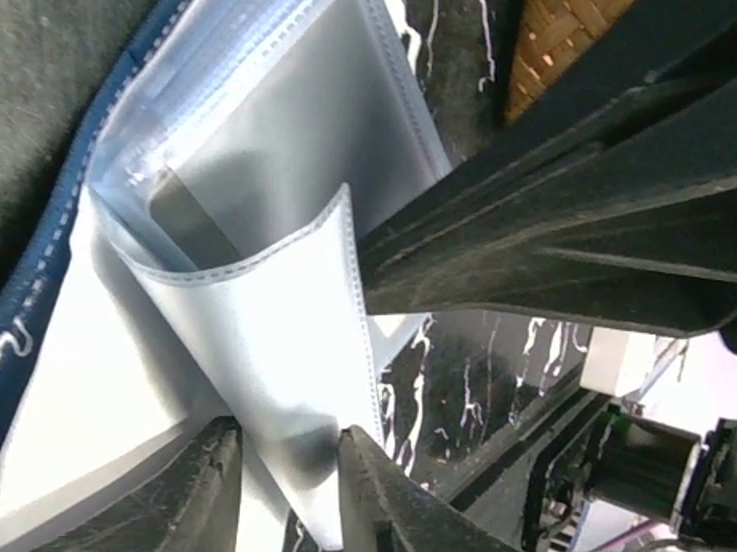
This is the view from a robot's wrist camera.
### Measured only along the gripper's pointing direction, how far away from the fingertips is the top sleeve at x=272, y=178?
[A] 1 centimeter [B] 2 centimeters
[B] 2 centimeters

